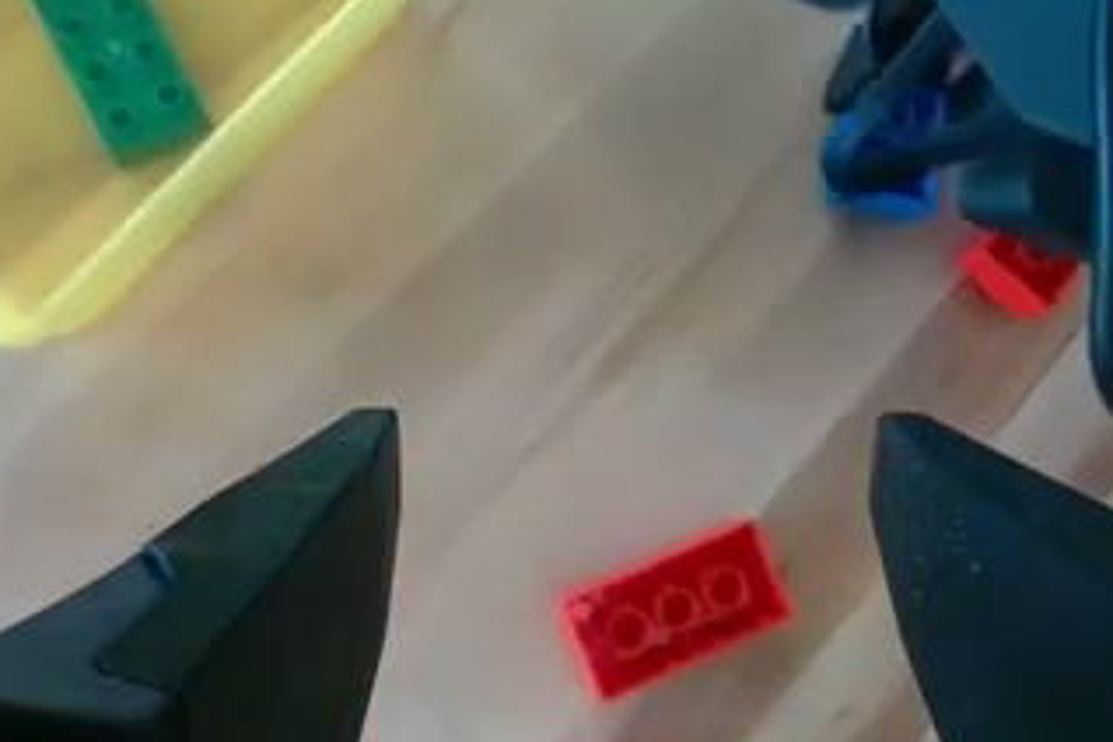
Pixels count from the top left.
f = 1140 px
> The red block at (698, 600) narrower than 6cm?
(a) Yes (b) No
(a)
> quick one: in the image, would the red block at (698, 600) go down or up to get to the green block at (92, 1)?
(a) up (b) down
(a)
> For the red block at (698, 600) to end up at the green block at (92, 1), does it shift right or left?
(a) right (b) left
(b)
